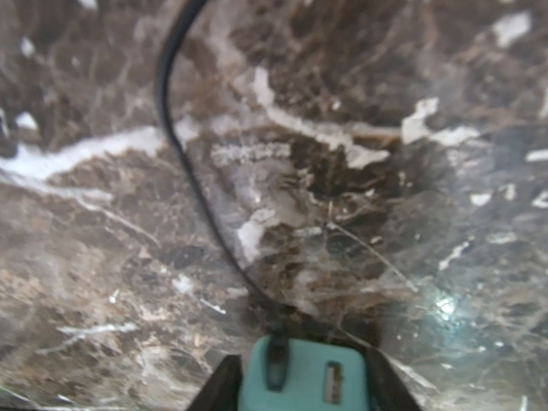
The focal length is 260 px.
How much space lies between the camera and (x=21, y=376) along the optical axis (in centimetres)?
18.0

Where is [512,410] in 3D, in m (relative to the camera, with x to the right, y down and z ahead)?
(0.091, 0.073, 0.088)

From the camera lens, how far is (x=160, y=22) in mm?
57

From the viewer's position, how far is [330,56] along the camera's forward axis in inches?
2.02

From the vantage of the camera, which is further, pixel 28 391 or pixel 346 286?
pixel 28 391

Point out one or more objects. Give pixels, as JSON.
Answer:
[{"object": "black cable", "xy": [164, 112]}]

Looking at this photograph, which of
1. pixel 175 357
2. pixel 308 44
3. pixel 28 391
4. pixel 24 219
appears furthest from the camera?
pixel 28 391

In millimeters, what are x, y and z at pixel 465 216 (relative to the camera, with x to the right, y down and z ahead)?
(46, 3, 59)

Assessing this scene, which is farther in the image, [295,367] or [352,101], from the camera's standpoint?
[295,367]

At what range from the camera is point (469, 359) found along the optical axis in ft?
0.27

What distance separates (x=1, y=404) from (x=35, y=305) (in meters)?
0.17

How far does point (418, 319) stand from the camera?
0.256 ft

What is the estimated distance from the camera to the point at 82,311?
0.12 metres

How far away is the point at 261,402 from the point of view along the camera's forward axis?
79 millimetres

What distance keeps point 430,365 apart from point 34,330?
0.18m

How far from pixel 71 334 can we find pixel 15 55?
0.389 ft

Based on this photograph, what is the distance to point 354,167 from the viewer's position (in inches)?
2.37

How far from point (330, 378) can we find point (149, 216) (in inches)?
2.92
